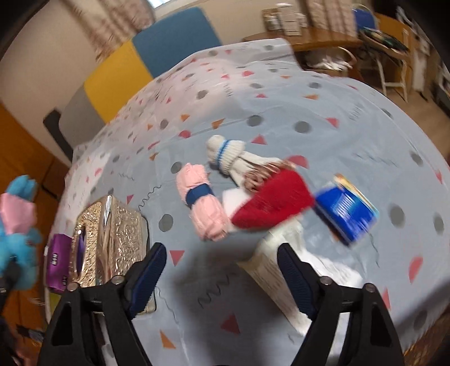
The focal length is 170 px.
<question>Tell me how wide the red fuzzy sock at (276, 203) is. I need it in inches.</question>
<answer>1.7</answer>
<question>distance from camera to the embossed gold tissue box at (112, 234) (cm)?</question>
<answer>19.7</answer>
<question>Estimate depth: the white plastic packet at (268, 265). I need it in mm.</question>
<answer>161</answer>
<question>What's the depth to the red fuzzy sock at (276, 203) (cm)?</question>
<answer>16.7</answer>
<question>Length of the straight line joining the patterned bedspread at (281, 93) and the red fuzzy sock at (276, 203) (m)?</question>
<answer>0.300</answer>
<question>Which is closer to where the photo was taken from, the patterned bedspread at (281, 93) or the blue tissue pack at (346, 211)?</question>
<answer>blue tissue pack</answer>
